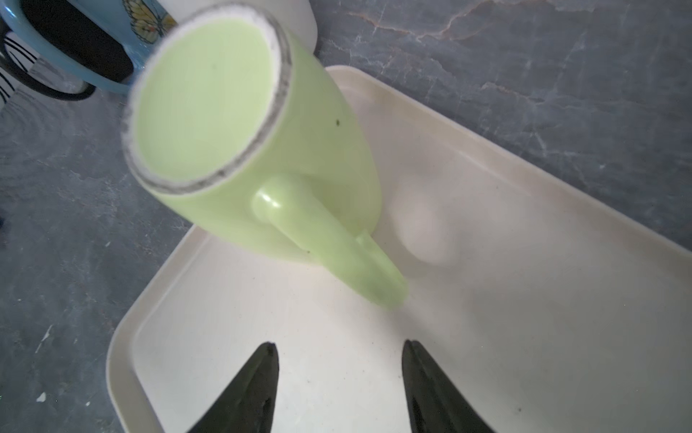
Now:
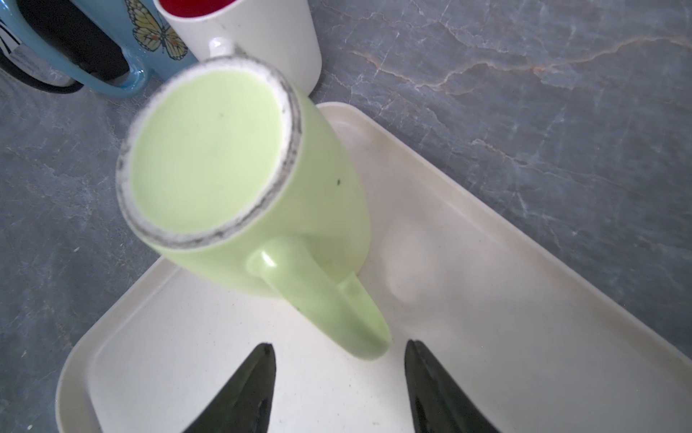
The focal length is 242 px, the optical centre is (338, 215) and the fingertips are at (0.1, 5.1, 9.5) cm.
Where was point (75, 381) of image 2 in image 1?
[121, 360]
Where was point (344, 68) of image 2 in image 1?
[340, 32]
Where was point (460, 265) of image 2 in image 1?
[479, 215]
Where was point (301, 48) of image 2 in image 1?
[295, 16]
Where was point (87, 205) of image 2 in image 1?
[112, 203]
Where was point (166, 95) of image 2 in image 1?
[160, 55]
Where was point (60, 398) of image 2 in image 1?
[109, 375]
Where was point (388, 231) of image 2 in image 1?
[400, 189]
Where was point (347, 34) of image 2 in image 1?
out of view
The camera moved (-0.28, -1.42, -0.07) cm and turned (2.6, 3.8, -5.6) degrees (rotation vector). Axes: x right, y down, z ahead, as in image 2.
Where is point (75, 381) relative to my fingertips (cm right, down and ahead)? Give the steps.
In image 1: (121, 360)
Lens distortion: small
Without the rotation = (121, 360) rotated by (-2.6, -3.8, 5.6) degrees = (68, 361)
Shift in y = 361 - 381 = -20 px
Pixels from centre = 361 - 215 = 146 px
Depth = (focal length × move down - pixels from centre × move ahead) / shift = (242 × (-1.42) - 146 × (-0.07)) / (-20) = (-343.64 - (-10.22)) / (-20) = -333.42 / (-20) = 16.7 cm
Right of the camera ≈ -18.3 cm
Down from the camera ≈ 10.8 cm
Offset = (right, down, depth) - fingertips = (-18.3, 10.8, 16.7) - (0.1, 5.1, 9.5) = (-18.4, 5.7, 7.2) cm
Would closing now pinch that exact spot? no
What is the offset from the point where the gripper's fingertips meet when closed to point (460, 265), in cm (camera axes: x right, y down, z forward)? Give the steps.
In image 1: (479, 215)
Lens distortion: small, but non-square pixels can throw off triangulation
Depth ≈ 14.3 cm
Right of the camera ≈ 7.2 cm
Down from the camera ≈ 2.8 cm
Offset = (right, down, depth) - fingertips = (7.2, 2.8, 14.3) - (0.1, 5.1, 9.5) = (7.1, -2.3, 4.8) cm
Would closing now pinch that exact spot? no
